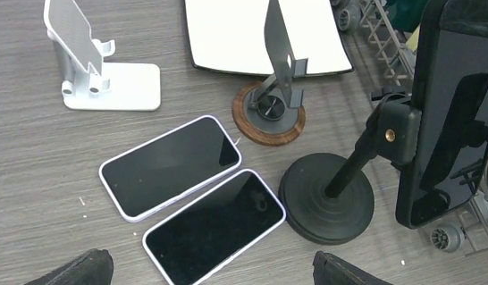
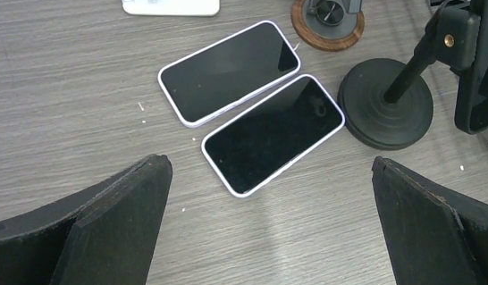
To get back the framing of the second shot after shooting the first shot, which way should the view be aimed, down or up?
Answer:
down
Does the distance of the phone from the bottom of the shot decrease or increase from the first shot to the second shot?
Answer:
increase
